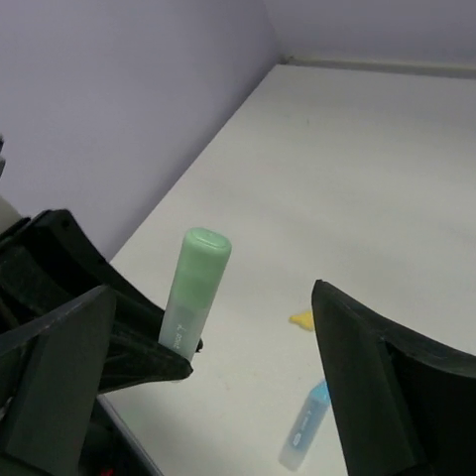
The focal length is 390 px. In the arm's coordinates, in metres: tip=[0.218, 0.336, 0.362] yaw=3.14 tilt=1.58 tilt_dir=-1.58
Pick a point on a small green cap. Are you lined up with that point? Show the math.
Small green cap: pixel (205, 252)
Going straight down, the gripper lands at: (373, 457)
Offset right in the picture ~ -0.012 m
Offset up in the picture ~ 0.033 m
Picture right, in the arm's axes = (cos(yaw), sin(yaw)) = (cos(3.14), sin(3.14)) = (-1.000, 0.002)
Picture up, in the arm's axes = (-sin(yaw), cos(yaw)) = (-0.002, -1.000)
Move = offset right * picture right + offset up * picture up = -0.012 * (-1.000, 0.002) + 0.033 * (-0.002, -1.000) = (0.012, -0.033) m
Target = tip + move = (0.218, 0.336) + (0.012, -0.033) = (0.230, 0.303) m
Distance to move = sqrt(0.012**2 + (-0.033)**2) = 0.035 m
Lined up (within 0.02 m)? 0.035 >= 0.02, so no
